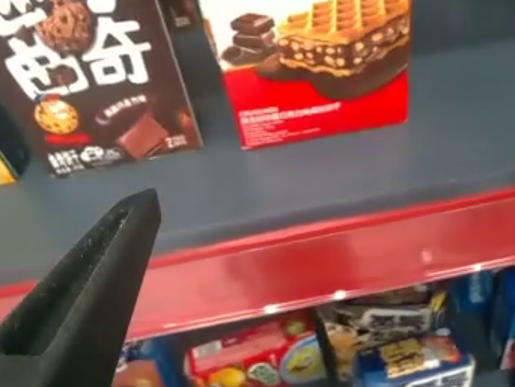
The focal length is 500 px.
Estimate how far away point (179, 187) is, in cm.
26.7
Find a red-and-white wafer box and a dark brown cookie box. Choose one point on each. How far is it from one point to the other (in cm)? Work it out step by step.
Red-and-white wafer box: pixel (318, 38), depth ≈ 24.4 cm
Dark brown cookie box: pixel (71, 53), depth ≈ 23.9 cm
Difference in the image plane ≈ 12.0 cm
Depth difference = 24.4 - 23.9 = 0.5 cm
Straight-line distance = √(difference in the image plane² + depth difference²) = √(12.0² + 0.5²) = 12.0 cm
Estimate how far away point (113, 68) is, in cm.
24.8
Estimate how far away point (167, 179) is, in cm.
27.4
